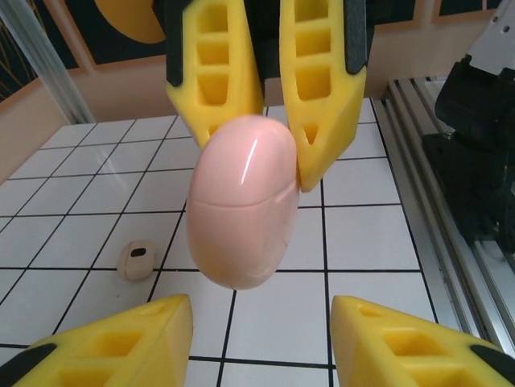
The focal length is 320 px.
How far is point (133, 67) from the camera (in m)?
0.701
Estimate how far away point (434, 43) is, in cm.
59.5
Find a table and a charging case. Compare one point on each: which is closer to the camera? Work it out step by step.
Table: at (362, 234), depth ~ 38.2 cm
Charging case: at (241, 202), depth ~ 7.1 cm
Compare the depths: 7.1 < 38.2
Closer to the camera: charging case
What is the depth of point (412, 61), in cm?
62.2
